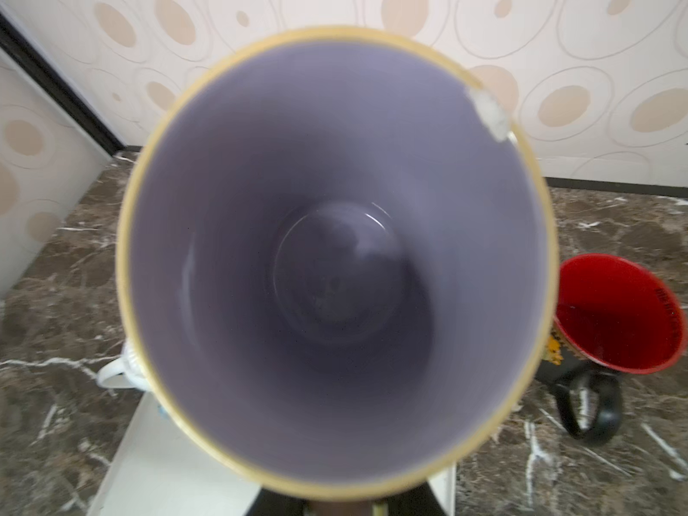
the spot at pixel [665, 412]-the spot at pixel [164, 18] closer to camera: The spot at pixel [665, 412].
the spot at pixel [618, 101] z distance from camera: 0.37 m.
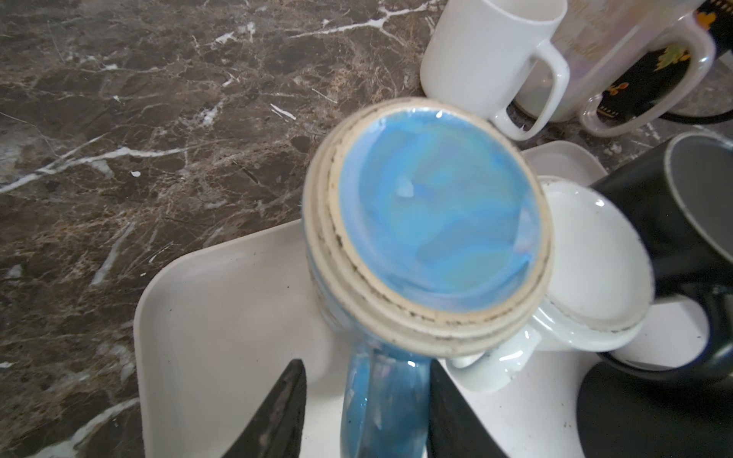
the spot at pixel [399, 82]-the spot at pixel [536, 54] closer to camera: The spot at pixel [536, 54].
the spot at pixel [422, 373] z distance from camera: 0.08 m.
